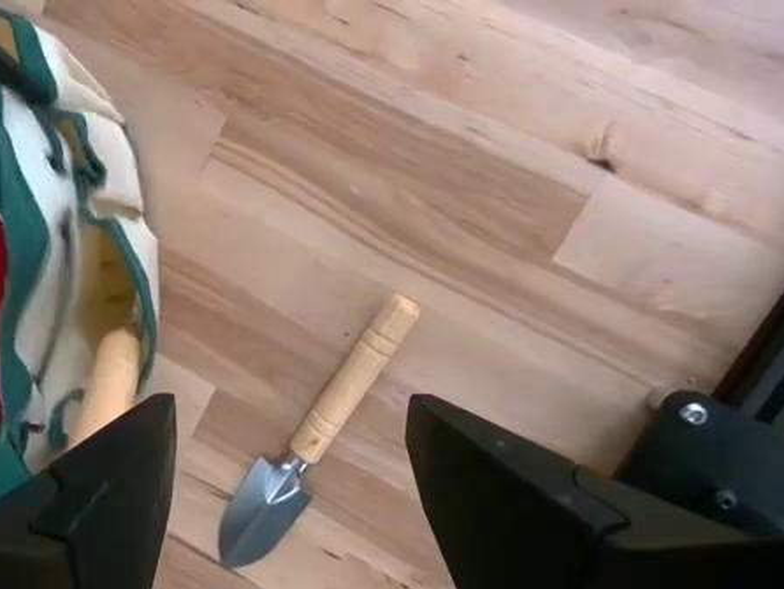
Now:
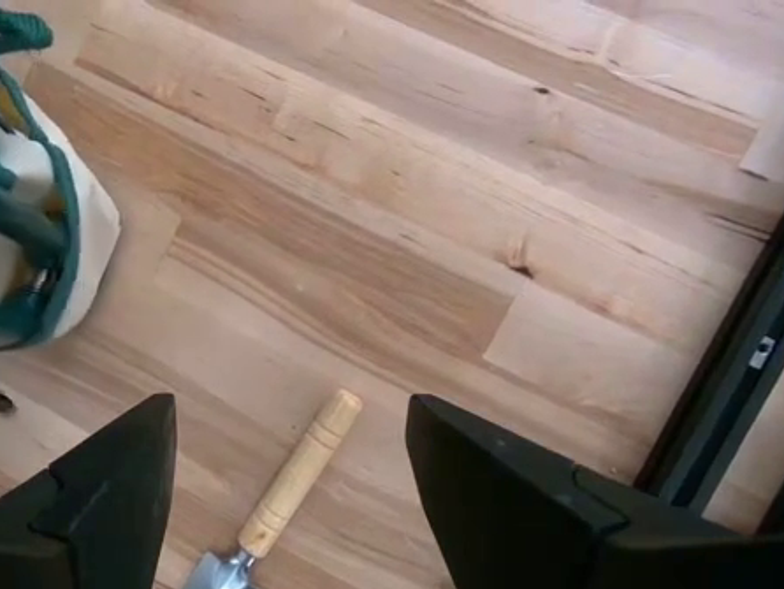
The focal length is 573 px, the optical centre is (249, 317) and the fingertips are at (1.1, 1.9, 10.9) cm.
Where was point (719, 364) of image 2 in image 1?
out of view
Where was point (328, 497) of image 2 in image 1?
[381, 404]
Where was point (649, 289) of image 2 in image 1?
[752, 181]
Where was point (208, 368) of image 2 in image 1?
[259, 276]
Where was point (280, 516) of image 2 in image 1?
[332, 422]
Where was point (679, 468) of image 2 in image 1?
[768, 378]
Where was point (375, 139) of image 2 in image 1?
[441, 19]
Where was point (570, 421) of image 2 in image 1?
[646, 327]
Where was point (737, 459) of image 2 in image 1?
out of view
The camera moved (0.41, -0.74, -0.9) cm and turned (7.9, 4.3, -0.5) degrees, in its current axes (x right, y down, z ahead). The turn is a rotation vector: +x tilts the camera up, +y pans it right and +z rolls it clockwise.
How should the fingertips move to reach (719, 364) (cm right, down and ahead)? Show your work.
In image 1: out of view, so can't triangulate
Depth ~ 25.0 cm
Right of the camera ~ 20.8 cm
Down from the camera ~ 2.1 cm
Offset = (right, down, depth) - fingertips = (20.8, 2.1, 25.0) - (1.1, 1.9, 10.9) = (19.7, 0.2, 14.1) cm
Would the fingertips close on that exact spot? no
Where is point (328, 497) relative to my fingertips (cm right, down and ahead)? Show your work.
In image 1: (381, 404)
Lens distortion: small
Without the rotation = (381, 404) rotated by (-7.9, -4.3, 0.5) degrees = (339, 486)
Shift in x = 339 - 328 = 11 px
Pixels from centre = 339 - 249 = 90 px
Depth = (focal length * move right - pixels from centre * move ahead) / shift = (573 * 0.41 - 90 * (-0.9)) / 11 = (234.93 - (-81)) / 11 = 315.93 / 11 = 28.7 cm
Right of the camera = (x - centre x) * depth / focal length = (328 - 249) * 28.7 / 573 = 4.0 cm
Down from the camera = (y - centre y) * depth / focal length = (497 - 317) * 28.7 / 573 = 9.0 cm
Offset = (right, down, depth) - fingertips = (4.0, 9.0, 28.7) - (1.1, 1.9, 10.9) = (2.9, 7.1, 17.8) cm
Would the fingertips close on that exact spot? no
